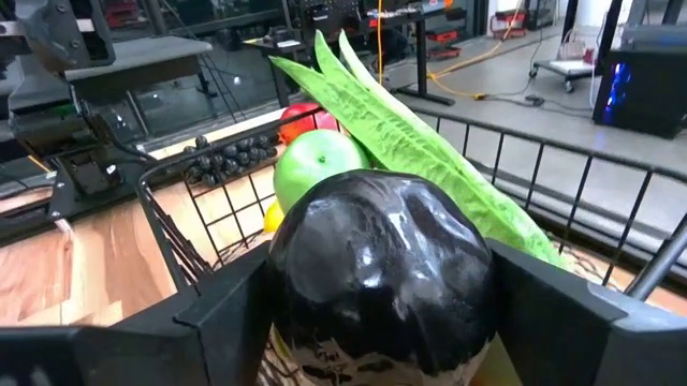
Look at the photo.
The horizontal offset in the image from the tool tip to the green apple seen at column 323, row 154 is 3 centimeters to the left.
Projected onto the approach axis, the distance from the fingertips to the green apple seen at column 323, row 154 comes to 14 centimeters.
